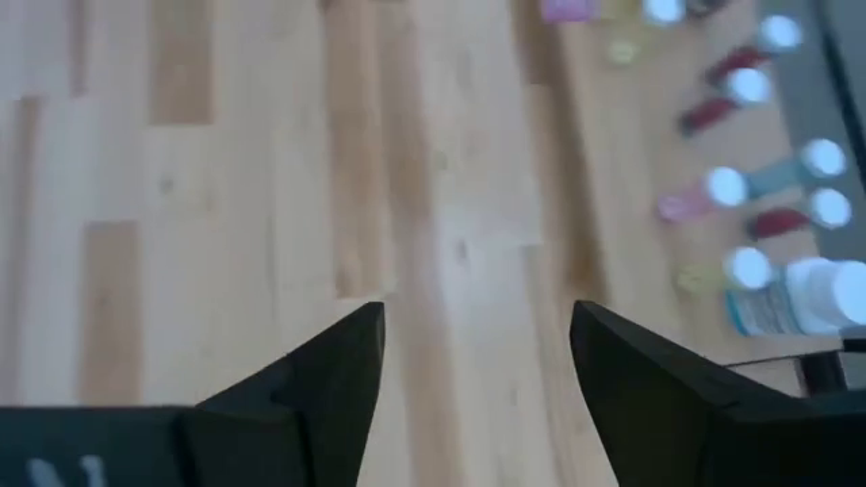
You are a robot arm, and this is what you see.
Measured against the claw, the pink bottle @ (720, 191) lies right.
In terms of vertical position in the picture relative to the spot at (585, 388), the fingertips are further up.
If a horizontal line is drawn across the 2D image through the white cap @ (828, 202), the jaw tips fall below it.
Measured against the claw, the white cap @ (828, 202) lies right.
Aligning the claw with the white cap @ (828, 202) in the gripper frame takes 25.8 centimeters right and 2.1 centimeters down.
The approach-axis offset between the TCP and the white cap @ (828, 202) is 19.6 centimeters.
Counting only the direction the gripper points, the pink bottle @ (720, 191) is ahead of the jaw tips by 18.5 centimeters.
